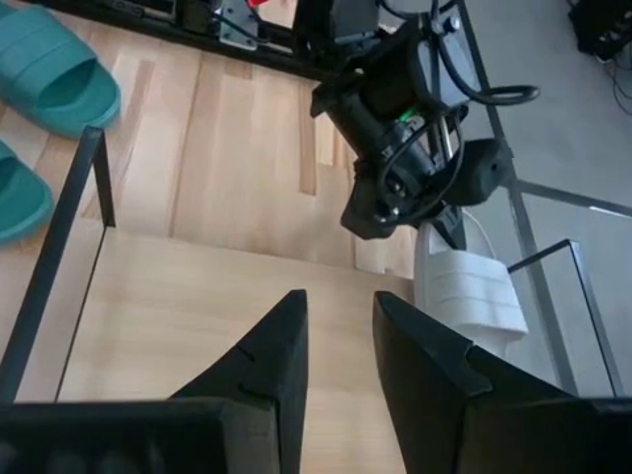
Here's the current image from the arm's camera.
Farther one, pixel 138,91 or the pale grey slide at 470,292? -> Pixel 138,91.
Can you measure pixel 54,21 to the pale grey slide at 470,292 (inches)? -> Approx. 20.0 in.
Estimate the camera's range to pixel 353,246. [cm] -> Approx. 52.4 cm.
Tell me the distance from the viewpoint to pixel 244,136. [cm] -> Approx. 53.8 cm.
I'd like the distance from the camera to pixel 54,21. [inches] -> Approx. 17.6 in.
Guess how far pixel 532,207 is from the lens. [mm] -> Approx. 2047 mm.
